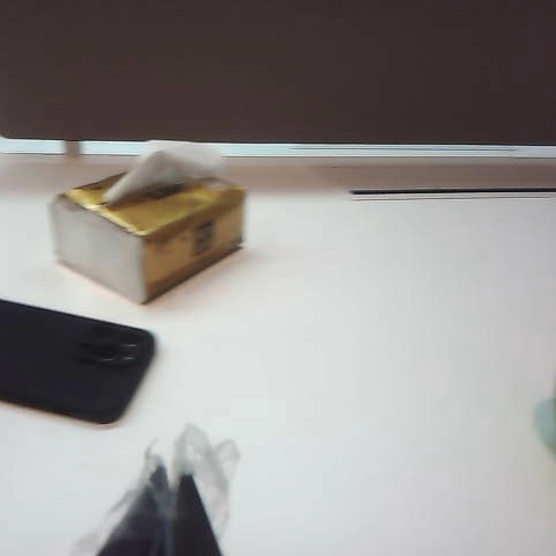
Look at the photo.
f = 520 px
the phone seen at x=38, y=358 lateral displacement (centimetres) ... left by 10.3
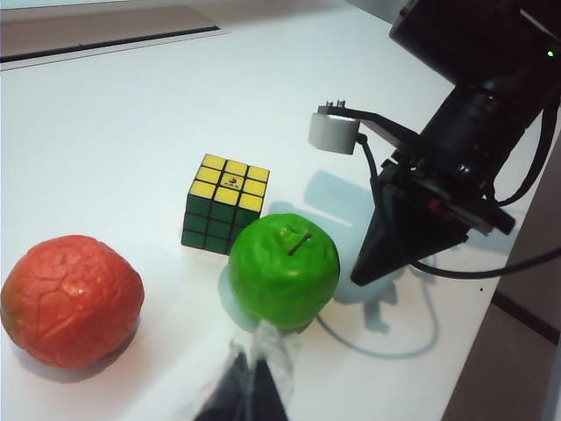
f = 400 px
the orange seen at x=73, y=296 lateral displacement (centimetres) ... left by 10.3
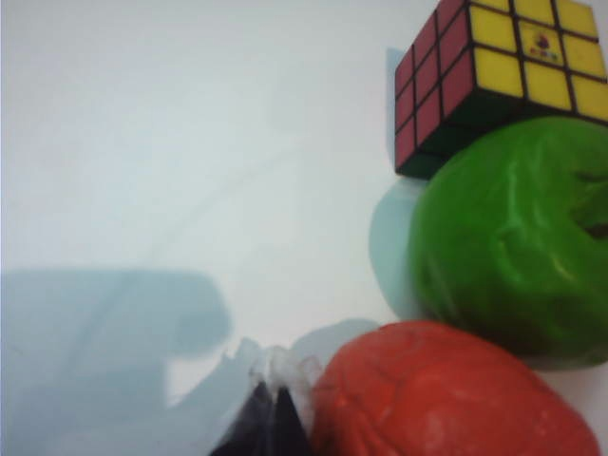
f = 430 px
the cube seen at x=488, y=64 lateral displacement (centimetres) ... right by 6.6
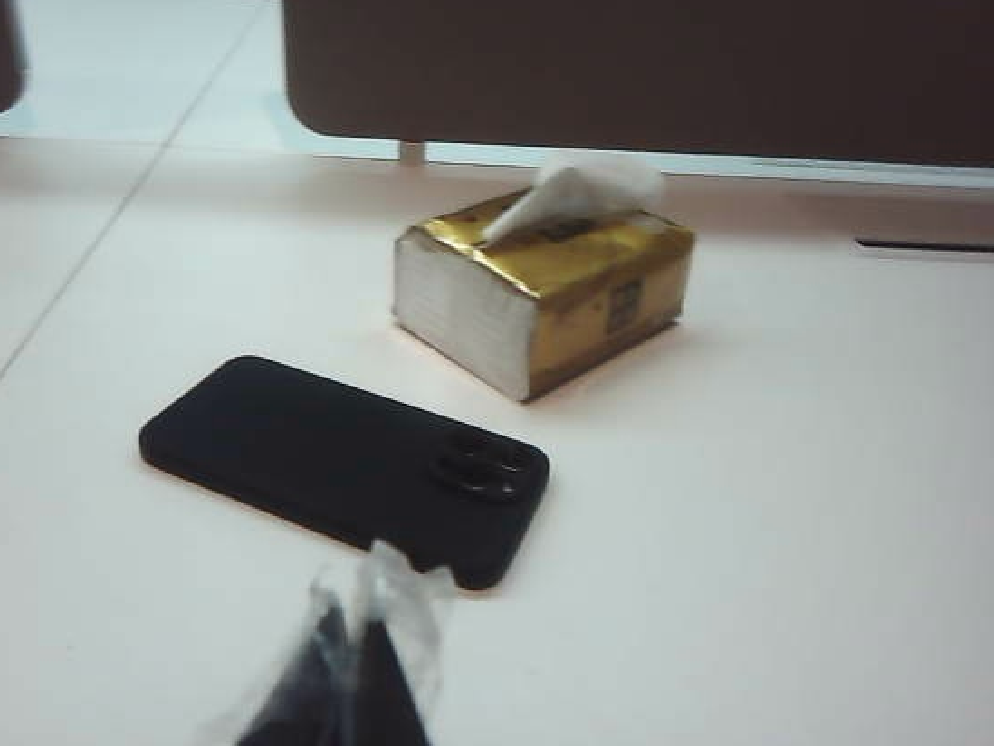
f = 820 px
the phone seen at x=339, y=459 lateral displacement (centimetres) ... left by 3.0
